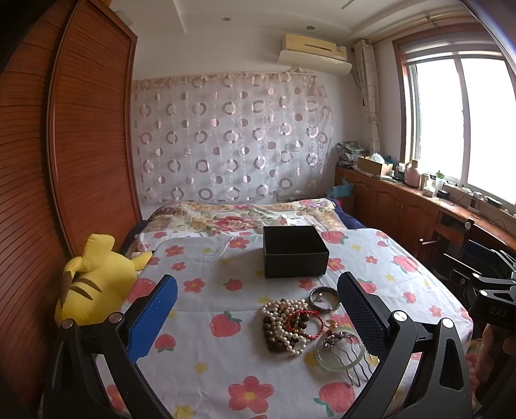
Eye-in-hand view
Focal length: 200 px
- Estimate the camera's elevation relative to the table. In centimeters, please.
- The camera is at 25.9 centimeters.
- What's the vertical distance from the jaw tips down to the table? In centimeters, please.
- The tips are 17.7 centimeters up.
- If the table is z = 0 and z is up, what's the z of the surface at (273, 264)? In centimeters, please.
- Its height is 3.5 centimeters.
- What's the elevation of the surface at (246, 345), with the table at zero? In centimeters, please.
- It's 0.0 centimeters up.
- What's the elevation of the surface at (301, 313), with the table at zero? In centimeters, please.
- Its height is 2.0 centimeters.
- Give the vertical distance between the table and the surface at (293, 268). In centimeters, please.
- Its height is 2.4 centimeters.
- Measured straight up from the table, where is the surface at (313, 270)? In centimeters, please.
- Its height is 1.7 centimeters.
